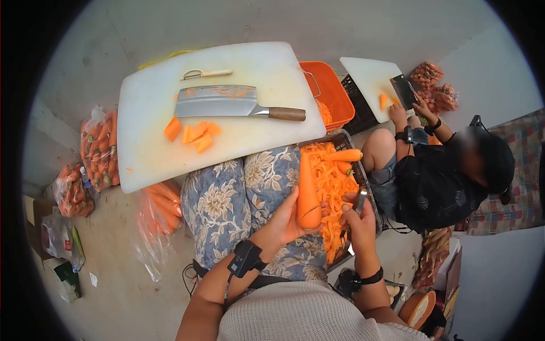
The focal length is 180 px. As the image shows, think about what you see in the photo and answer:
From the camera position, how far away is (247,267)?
0.902 ft

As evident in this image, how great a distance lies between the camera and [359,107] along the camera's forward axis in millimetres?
724

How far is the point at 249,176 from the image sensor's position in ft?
1.420

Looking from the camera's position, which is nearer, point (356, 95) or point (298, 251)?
point (298, 251)

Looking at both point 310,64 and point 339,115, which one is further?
point 339,115

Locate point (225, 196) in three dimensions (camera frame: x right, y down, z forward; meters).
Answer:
(-0.140, 0.037, 0.375)

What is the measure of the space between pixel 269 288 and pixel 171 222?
491 millimetres

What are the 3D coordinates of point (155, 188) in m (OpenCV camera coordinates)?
(-0.531, 0.032, 0.552)

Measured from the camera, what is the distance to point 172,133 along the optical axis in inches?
12.14

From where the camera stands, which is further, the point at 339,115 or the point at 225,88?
the point at 339,115

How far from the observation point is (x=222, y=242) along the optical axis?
1.149 ft

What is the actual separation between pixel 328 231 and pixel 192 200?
0.446 metres

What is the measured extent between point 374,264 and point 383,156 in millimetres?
457

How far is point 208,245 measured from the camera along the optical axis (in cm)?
34.6

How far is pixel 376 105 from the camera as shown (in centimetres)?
63.5

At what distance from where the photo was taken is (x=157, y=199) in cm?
53.5

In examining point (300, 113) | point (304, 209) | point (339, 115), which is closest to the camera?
point (304, 209)

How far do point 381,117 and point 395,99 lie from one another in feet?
0.627

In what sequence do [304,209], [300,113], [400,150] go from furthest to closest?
[400,150] → [300,113] → [304,209]

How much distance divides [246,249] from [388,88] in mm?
901

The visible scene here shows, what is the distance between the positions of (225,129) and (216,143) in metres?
0.037

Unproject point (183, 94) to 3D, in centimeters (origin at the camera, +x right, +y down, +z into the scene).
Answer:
(-25.7, -21.1, 33.6)

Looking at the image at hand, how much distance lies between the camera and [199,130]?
1.119 ft
